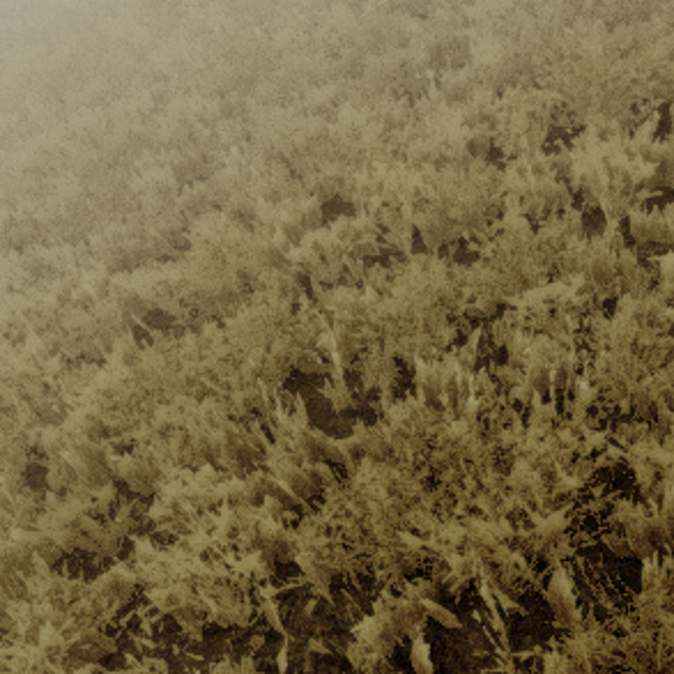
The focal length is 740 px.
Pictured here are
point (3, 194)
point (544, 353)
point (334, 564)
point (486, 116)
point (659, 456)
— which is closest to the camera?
point (659, 456)

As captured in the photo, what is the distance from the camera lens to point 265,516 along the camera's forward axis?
12.4ft

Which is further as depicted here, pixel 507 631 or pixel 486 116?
pixel 486 116

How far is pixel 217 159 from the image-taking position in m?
6.77

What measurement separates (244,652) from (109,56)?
7046 millimetres

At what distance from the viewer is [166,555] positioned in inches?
126

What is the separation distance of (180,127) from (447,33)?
8.81 ft

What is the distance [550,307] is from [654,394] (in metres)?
0.72

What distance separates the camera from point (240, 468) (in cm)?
414

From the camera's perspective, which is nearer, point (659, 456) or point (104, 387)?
point (659, 456)

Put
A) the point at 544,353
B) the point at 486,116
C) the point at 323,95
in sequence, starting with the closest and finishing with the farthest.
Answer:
the point at 544,353, the point at 486,116, the point at 323,95

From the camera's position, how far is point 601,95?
5166mm

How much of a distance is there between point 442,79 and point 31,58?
642 cm

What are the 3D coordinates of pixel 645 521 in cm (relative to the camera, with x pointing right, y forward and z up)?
(122, 309, -71)

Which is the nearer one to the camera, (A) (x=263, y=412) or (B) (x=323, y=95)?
(A) (x=263, y=412)

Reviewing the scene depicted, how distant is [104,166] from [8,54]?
19.2 feet

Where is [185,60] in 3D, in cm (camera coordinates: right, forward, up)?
(-174, 802, 317)

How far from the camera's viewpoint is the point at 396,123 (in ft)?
19.9

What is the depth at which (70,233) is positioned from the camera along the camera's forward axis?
6.41 meters

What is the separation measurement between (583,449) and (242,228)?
3.07 m

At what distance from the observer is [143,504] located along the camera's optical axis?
4.30 metres

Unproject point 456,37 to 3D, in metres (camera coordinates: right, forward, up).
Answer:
(1.18, 7.09, 3.00)

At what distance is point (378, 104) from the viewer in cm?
611
